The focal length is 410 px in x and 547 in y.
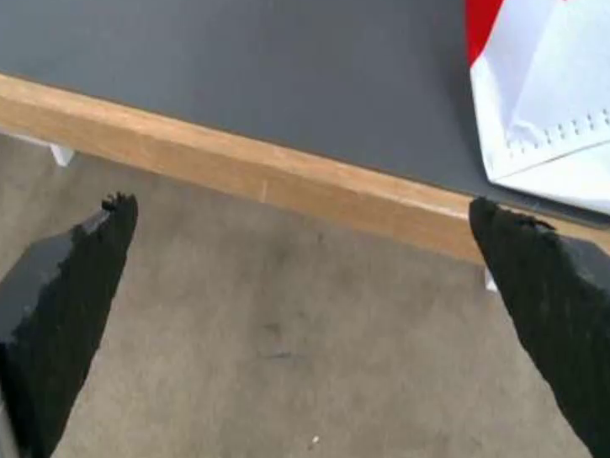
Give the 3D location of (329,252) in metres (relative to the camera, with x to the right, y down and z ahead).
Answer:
(0.064, 0.048, 1.121)

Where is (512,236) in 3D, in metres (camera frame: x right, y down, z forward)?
(0.054, 0.002, 0.112)

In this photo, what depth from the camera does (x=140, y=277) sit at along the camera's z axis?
100.9cm

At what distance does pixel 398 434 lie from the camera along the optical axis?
0.898 m

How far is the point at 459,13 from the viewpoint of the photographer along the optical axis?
11.31 inches

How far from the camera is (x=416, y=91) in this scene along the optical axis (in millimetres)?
242

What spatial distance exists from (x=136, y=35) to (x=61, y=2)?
0.217 ft

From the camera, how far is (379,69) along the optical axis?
0.821ft

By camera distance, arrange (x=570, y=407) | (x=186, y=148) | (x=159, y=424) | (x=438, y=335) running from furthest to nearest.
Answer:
(x=438, y=335), (x=159, y=424), (x=186, y=148), (x=570, y=407)

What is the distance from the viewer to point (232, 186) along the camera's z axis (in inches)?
8.63

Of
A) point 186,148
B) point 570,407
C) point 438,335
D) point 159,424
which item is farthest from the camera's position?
point 438,335

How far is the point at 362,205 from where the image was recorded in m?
0.210

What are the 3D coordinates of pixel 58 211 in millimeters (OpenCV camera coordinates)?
(-669, -34, 1063)

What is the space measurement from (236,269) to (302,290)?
176 millimetres

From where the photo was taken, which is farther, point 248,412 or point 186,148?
point 248,412

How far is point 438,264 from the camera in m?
1.136

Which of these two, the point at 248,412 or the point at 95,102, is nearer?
the point at 95,102

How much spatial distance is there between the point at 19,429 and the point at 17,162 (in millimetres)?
1324

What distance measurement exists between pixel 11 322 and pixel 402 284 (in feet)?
3.517

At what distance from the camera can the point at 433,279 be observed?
1109 mm

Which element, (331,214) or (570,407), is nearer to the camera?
(570,407)

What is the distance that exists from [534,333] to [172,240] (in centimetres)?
105.9

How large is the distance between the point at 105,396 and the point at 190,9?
2.546 feet
